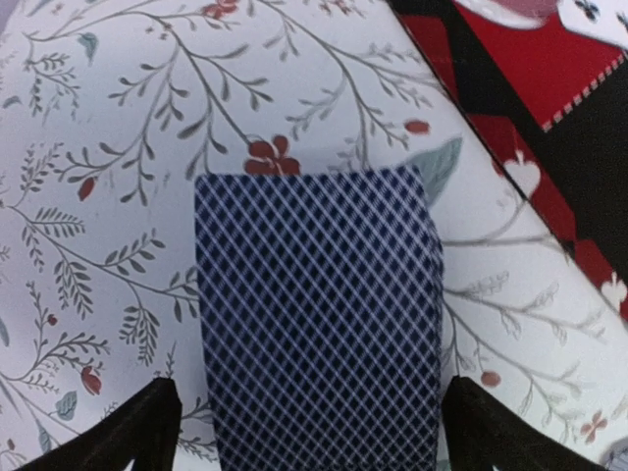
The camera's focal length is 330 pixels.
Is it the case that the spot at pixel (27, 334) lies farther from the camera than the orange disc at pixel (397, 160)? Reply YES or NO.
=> This photo doesn't show any orange disc.
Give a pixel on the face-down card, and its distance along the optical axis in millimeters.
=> (314, 314), 82 mm
